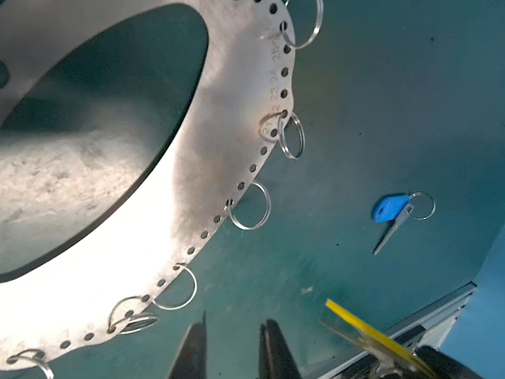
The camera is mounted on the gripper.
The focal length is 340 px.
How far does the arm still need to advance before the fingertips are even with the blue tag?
16.7 centimeters
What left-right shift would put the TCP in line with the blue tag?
right: 13.6 centimeters
